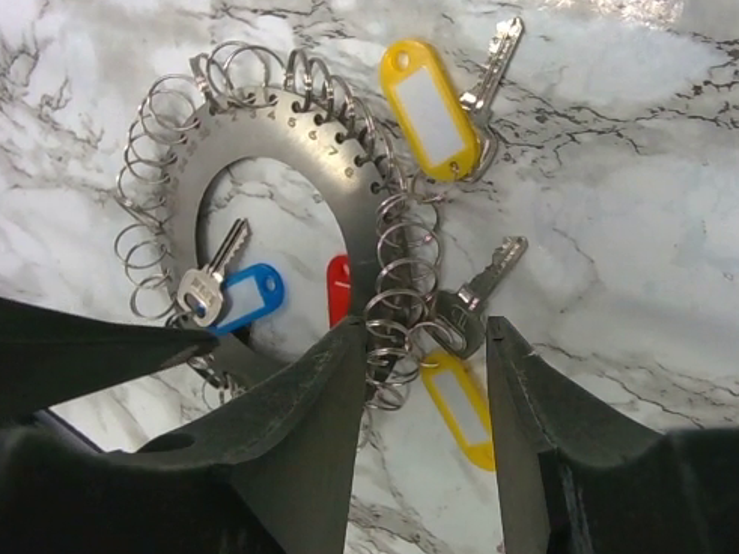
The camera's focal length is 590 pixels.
Cropping in from just one edge, from which edge, top or bottom, would the yellow tag at <438, 131> survive longer than the silver key at <459, 307>? bottom
If a level laser beam moves upward across the image from its bottom, which of the silver key at <459, 307> or the yellow tag at <438, 131> does it cross first? the silver key
Turn this photo 90° to the right: does the blue tag at <255, 292> end up above or below the yellow tag at <438, 131>? above
After a horizontal flip of the image, would the silver key at <459, 307> sit on the left side of the blue tag at <255, 292>? yes
